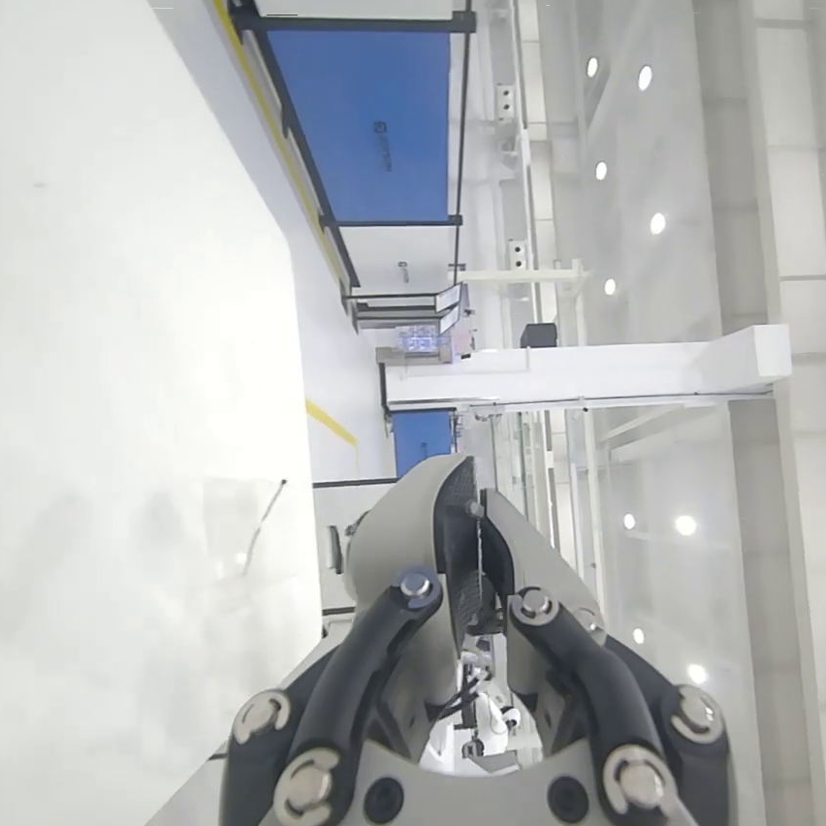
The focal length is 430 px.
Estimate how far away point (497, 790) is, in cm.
6.0
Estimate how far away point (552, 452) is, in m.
4.778
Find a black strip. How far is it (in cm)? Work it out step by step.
Location: (244, 17)
Edge pixels: (232, 16), (475, 24)
Size in pixels = sqrt((475 - 232)^2 + (24 - 16)^2) = 243 px
Physical size ≈ 79.6 cm
Depth = focal length * physical size / size in pixels = 430 * 79.6 / 243 = 140.9 cm
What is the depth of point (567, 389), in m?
3.429
